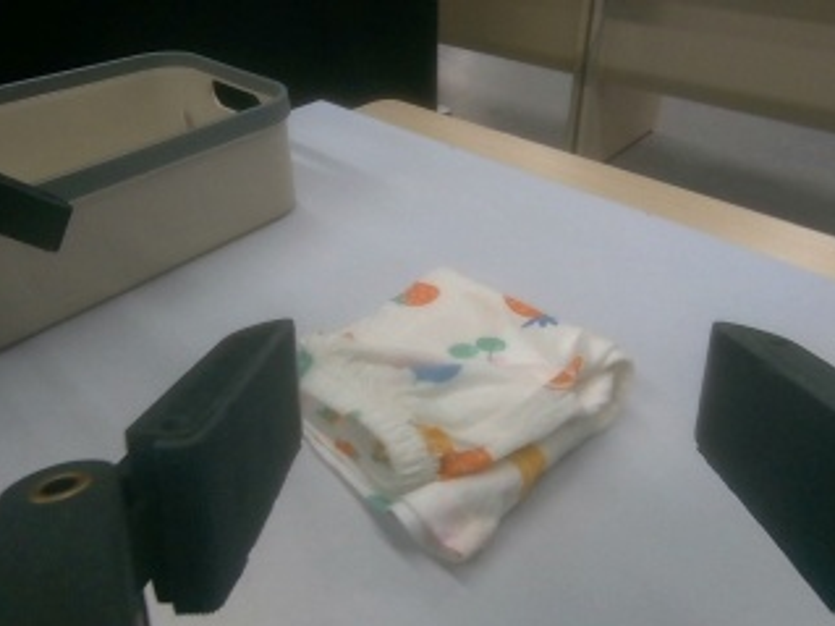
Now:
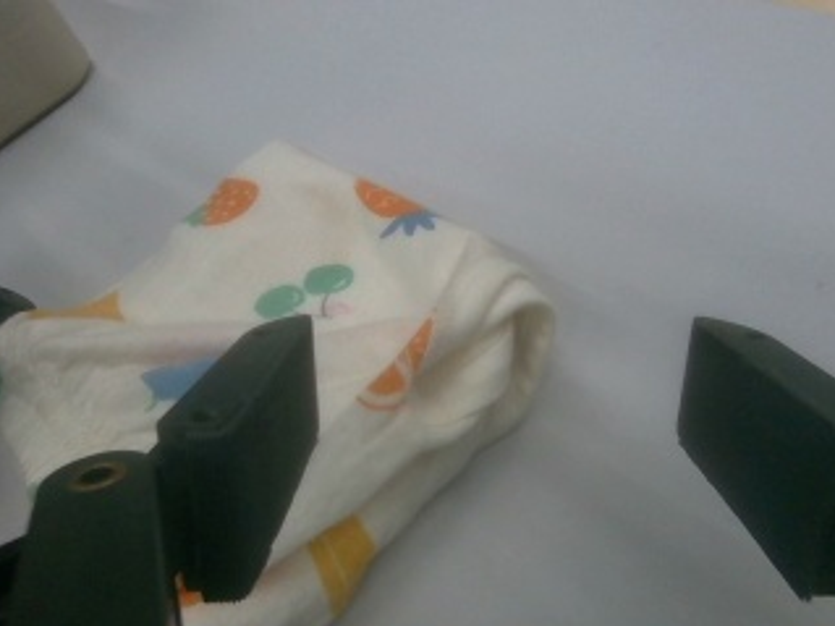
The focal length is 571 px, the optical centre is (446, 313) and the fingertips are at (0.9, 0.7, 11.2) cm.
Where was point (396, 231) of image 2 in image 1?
[533, 324]
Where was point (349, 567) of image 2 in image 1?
[533, 471]
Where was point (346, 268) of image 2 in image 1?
[501, 340]
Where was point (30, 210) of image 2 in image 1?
[275, 277]
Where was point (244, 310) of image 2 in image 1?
[442, 351]
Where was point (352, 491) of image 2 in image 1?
[545, 425]
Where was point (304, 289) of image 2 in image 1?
[477, 347]
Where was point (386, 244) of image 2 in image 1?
[526, 331]
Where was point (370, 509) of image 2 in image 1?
[548, 441]
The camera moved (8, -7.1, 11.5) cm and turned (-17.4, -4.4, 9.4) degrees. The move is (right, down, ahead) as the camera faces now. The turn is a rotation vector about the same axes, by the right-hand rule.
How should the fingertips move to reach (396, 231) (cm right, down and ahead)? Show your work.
Match in image 1: (533, 324)
Lens distortion: small
Without the rotation = (533, 324) rotated by (17.4, 4.4, -9.4) degrees = (570, 126)
Shift in x = 570 − 396 = 174 px
Pixels from centre = 570 − 446 = 124 px
Depth = (focal length × move right − pixels from centre × move ahead) ÷ shift = (571 × 8 − 124 × 11.5) ÷ 174 = (4568 − 1426) ÷ 174 = 3142 ÷ 174 = 18.1 cm
Right of the camera = (x − centre x) × depth ÷ focal length = (396 − 446) × 18.1 ÷ 571 = -1.6 cm
Down from the camera = (y − centre y) × depth ÷ focal length = (231 − 313) × 18.1 ÷ 571 = -2.6 cm
From the fingertips = (right, down, depth) − fingertips = (-1.6, -2.6, 18.1) − (0.9, 0.7, 11.2) = (-2.5, -3.3, 6.9) cm
Is that point where the fingertips would close? no
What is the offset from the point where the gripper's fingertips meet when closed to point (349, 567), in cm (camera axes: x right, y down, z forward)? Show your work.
Match in image 1: (533, 471)
Lens distortion: small
Without the rotation = (533, 471) rotated by (17.4, 4.4, -9.4) degrees = (585, 276)
Shift in y = 276 − 567 = -291 px
Pixels from centre = 276 − 313 = -37 px
Depth = (focal length × move down − pixels from centre × move ahead) ÷ shift = (571 × (-7.1) − (-37) × 11.5) ÷ (-291) = (-4054.1 − (-425.5)) ÷ (-291) = -3628.6 ÷ (-291) = 12.5 cm
Right of the camera = (x − centre x) × depth ÷ focal length = (349 − 446) × 12.5 ÷ 571 = -2.1 cm
Down from the camera = (y − centre y) × depth ÷ focal length = (567 − 313) × 12.5 ÷ 571 = 5.6 cm
From the fingertips = (right, down, depth) − fingertips = (-2.1, 5.6, 12.5) − (0.9, 0.7, 11.2) = (-3.0, 4.9, 1.3) cm
Is that point where the fingertips would close? no
